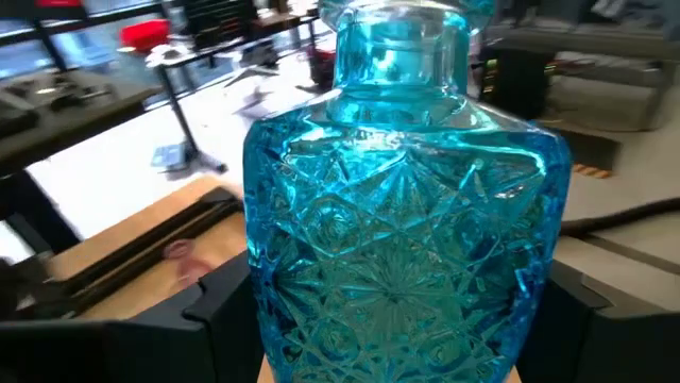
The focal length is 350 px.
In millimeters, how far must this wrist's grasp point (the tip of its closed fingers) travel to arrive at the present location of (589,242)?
1917

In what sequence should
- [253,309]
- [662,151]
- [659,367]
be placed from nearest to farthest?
[659,367]
[253,309]
[662,151]

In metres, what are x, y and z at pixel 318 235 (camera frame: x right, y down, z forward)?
(-0.006, 0.009, 0.071)

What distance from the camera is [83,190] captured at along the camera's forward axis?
238.5 cm

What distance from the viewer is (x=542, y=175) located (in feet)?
0.22

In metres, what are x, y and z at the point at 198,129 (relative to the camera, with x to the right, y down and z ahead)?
(-1.340, -0.566, 3.073)

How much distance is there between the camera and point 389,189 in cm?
6.8

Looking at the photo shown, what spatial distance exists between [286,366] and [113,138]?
3667mm

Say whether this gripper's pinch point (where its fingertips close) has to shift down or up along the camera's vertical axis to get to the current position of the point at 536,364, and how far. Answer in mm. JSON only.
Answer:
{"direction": "down", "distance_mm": 18}

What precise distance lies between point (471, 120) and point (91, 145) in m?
3.69

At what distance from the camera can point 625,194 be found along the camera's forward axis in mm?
1850

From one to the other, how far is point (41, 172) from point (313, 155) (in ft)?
11.47

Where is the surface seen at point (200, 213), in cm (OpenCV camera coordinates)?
(-29.8, 4.1, 69.3)

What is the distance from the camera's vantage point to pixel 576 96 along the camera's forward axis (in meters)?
2.77

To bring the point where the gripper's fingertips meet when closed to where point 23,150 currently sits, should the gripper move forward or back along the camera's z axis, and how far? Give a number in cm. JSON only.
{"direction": "forward", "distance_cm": 62.9}

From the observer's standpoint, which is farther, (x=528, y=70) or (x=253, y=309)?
(x=528, y=70)

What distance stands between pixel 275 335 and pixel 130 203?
8.347 feet

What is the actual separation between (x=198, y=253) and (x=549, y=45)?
106.34 inches

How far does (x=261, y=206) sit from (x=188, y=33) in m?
2.28

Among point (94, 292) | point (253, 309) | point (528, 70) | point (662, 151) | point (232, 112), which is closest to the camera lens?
point (253, 309)

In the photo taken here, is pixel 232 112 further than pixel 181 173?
Yes

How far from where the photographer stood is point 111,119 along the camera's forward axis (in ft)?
2.85

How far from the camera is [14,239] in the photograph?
2.607 ft

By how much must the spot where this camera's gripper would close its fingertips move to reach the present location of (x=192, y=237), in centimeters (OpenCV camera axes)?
(-30.7, 6.8, 54.8)

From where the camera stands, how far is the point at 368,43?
0.08 meters

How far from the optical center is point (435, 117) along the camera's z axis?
7.4 centimetres

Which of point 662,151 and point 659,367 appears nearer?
point 659,367
